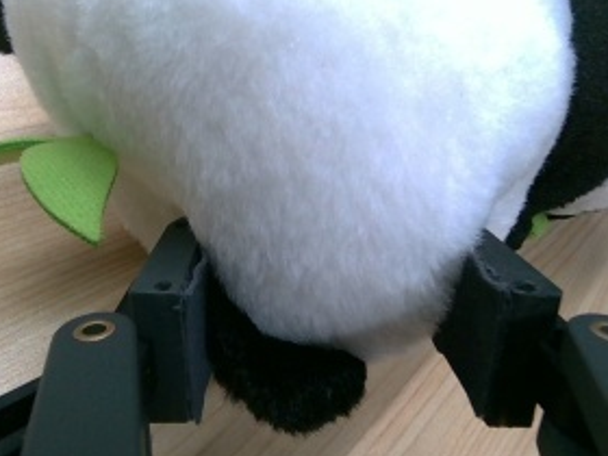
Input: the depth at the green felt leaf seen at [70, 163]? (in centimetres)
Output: Approx. 9 centimetres
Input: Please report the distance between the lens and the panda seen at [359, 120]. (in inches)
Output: Approx. 3 inches
